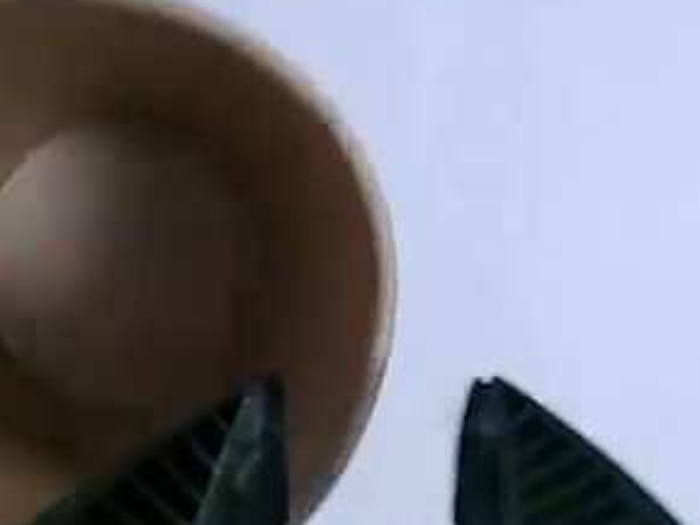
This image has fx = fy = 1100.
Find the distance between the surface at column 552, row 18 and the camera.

approx. 41.6 cm

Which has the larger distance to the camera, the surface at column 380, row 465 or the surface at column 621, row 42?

the surface at column 621, row 42

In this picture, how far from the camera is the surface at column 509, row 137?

approx. 39.6 cm

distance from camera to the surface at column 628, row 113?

approx. 40.8 cm

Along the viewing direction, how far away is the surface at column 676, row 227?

approx. 39.5 cm

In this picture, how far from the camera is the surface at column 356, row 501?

approx. 34.2 cm

